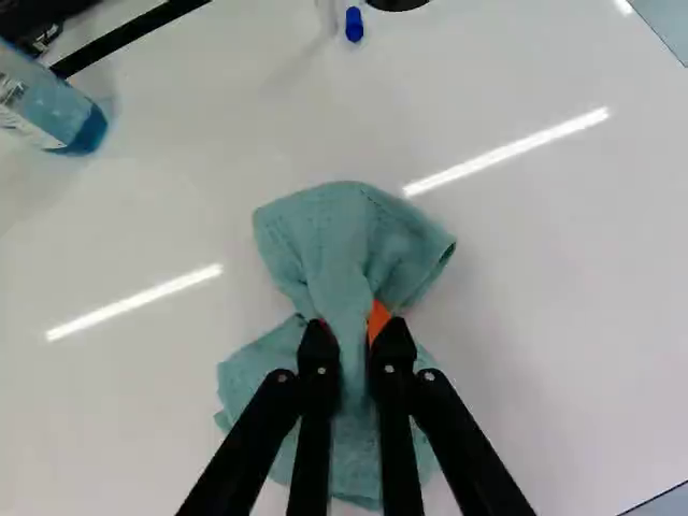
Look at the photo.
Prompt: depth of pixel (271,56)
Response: The camera is 26.6 centimetres from pixel (271,56).

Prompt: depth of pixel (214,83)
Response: The camera is 26.8 centimetres from pixel (214,83).

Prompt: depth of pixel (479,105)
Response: The camera is 22.9 centimetres from pixel (479,105).

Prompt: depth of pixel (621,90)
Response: The camera is 21.6 centimetres from pixel (621,90).

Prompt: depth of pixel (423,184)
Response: The camera is 22.2 centimetres from pixel (423,184).

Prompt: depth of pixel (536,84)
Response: The camera is 22.7 centimetres from pixel (536,84).

